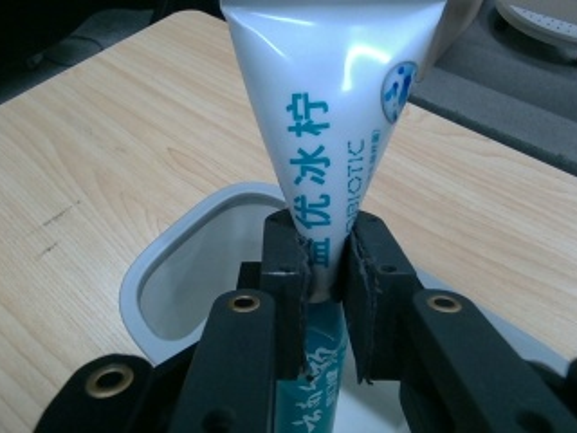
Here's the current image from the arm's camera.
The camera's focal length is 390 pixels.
1. Any idea how far the tube at pixel (329, 116) is from the point at (536, 20)?
[1] 990.4cm [2] 311.4cm [3] 555.3cm [4] 174.6cm
[4]
2. depth of the tube at pixel (329, 116)
[1] 10.8cm [2] 7.5cm
[2]
3. Q: distance between the point at (496, 91) and the point at (181, 101)?
[1] 92.5cm [2] 194.3cm [3] 134.1cm
[3]
4. need distance the point at (27, 27) to the point at (478, 415)
[1] 101.4cm [2] 156.8cm
[2]
5. What is the distance between the camera and the point at (496, 91)?
[1] 643.9cm [2] 383.8cm [3] 228.7cm [4] 136.3cm
[4]
6. Please tell me the depth of the point at (27, 27) as seen from the camera.
[1] 588.1cm [2] 267.6cm [3] 121.7cm [4] 55.4cm
[3]
